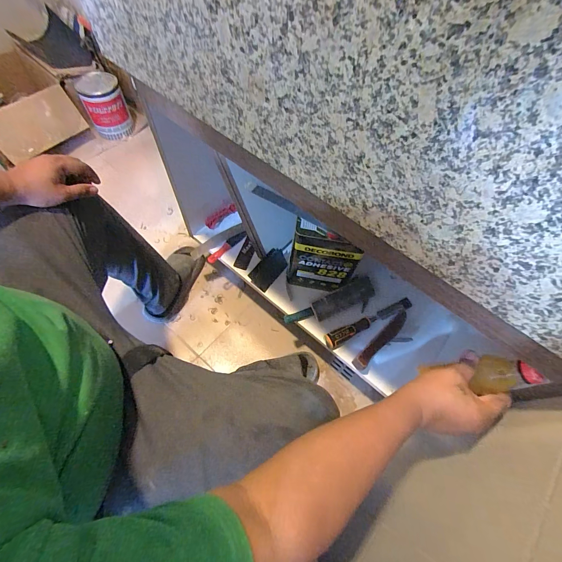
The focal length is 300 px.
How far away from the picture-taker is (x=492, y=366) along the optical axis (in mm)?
405

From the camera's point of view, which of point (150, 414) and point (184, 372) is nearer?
point (150, 414)

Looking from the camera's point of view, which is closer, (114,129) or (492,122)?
(492,122)

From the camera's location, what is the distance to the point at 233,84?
332 millimetres

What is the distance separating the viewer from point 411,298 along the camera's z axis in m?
0.856

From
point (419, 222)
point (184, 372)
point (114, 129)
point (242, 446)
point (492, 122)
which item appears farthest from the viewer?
point (114, 129)

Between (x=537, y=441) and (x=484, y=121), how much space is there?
1.196 ft

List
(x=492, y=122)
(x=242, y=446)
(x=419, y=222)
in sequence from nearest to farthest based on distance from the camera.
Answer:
(x=492, y=122), (x=419, y=222), (x=242, y=446)

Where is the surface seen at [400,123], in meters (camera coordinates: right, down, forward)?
(0.096, -0.126, 0.238)

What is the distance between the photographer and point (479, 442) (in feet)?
1.414

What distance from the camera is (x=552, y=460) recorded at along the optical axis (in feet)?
1.020

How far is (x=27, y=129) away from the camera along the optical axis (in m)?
1.221

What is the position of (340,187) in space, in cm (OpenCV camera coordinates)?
(6.6, -10.3, 32.8)

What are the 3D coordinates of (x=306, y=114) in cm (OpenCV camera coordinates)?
(2.5, -16.5, 29.5)

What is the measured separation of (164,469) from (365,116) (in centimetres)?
42.0

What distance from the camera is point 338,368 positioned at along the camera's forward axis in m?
0.925

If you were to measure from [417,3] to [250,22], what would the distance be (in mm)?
154

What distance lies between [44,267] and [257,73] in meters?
0.436

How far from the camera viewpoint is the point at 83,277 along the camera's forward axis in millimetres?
487

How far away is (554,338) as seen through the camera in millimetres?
276

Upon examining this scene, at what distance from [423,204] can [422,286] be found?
0.501 feet

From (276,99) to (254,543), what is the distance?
0.409 metres

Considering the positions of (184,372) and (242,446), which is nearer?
(242,446)
